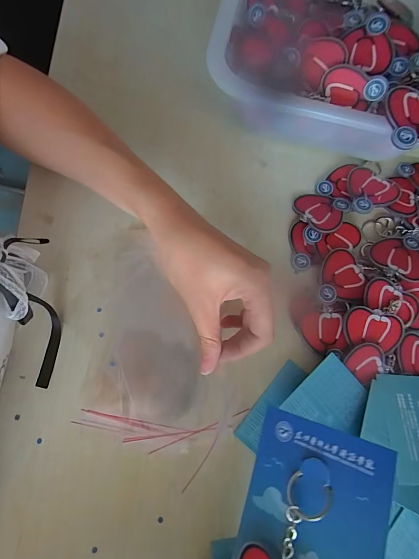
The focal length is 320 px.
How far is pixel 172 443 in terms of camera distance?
26.0cm

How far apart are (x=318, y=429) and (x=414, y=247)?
0.215 m

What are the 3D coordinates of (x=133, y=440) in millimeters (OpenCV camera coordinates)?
(-62, 131, 259)

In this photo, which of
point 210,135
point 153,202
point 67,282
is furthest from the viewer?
point 210,135

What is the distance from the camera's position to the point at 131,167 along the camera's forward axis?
23.5 centimetres

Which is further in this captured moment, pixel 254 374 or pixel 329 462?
pixel 254 374

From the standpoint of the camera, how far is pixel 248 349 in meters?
0.229

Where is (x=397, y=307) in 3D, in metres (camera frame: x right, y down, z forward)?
(0.167, 0.025, 0.282)

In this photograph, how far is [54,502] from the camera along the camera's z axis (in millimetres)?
244

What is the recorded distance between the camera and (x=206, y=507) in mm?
250

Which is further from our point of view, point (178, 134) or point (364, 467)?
point (178, 134)

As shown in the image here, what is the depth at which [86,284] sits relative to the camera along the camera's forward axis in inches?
11.54

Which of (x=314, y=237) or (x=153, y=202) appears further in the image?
(x=314, y=237)

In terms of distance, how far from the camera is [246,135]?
33.6 centimetres

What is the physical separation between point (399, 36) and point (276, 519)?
392 mm

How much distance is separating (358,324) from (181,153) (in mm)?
250

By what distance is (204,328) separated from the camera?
0.763ft

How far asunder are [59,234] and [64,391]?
14.4 cm

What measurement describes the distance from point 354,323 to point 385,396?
6.3 centimetres

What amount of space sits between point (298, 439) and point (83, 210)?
27.0 cm

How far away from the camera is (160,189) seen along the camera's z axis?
23.1cm

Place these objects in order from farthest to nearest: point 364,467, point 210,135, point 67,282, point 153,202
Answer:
point 210,135
point 67,282
point 153,202
point 364,467

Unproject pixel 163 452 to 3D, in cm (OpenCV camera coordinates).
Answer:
(-3.8, 14.1, 25.8)
